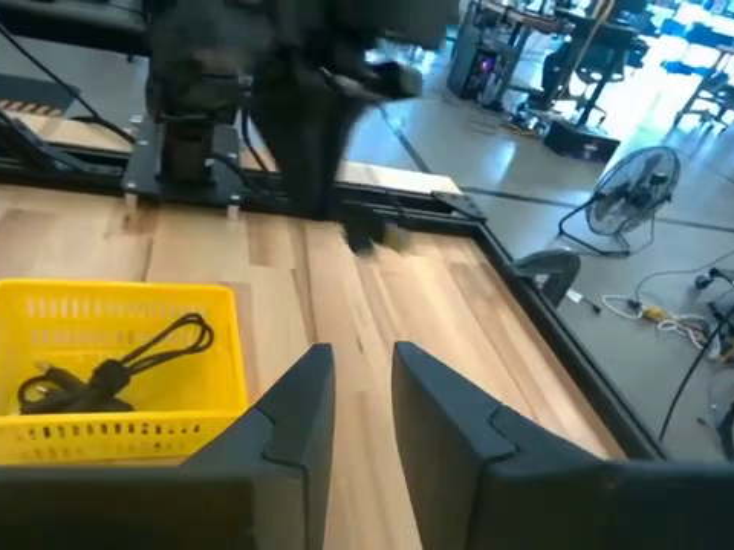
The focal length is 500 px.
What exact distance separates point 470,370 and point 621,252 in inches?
112.17

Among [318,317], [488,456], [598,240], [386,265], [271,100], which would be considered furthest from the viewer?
[598,240]

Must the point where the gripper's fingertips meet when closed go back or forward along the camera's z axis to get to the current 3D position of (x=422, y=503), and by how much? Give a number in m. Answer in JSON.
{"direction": "back", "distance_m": 0.021}

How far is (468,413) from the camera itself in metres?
0.07

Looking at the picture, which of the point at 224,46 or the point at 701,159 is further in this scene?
the point at 701,159

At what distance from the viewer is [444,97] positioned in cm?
488.0

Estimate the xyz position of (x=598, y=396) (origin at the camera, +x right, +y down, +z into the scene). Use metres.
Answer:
(0.201, 0.106, 0.452)

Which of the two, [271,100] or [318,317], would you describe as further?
[318,317]

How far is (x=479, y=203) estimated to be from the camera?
3.02m

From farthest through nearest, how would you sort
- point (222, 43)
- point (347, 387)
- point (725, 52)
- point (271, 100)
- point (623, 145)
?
point (725, 52) > point (623, 145) > point (347, 387) > point (271, 100) > point (222, 43)

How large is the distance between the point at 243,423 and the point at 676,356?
8.339ft

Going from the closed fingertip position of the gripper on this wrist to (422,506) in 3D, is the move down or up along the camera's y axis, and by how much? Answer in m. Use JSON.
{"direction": "down", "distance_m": 0.022}

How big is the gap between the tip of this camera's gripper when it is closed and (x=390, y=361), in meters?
0.32

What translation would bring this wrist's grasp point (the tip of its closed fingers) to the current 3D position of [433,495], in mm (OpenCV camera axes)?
(11, 18, -26)

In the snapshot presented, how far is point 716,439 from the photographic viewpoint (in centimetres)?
183.3

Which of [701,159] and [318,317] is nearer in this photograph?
[318,317]

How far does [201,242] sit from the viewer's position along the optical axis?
0.49 m

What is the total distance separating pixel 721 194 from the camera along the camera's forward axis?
426.9 centimetres

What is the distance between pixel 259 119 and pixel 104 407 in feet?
0.64

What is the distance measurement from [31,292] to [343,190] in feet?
1.29

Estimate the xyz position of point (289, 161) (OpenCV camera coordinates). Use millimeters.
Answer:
(-45, -66, 285)

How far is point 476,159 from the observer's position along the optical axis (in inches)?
143.58

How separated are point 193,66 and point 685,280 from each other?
3.20m

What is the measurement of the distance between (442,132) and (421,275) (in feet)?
11.94

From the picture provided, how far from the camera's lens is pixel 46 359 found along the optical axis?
32.2 cm

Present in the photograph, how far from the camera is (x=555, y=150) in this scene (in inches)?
170.22

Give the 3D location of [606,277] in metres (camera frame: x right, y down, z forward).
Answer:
(1.212, 0.012, 2.649)
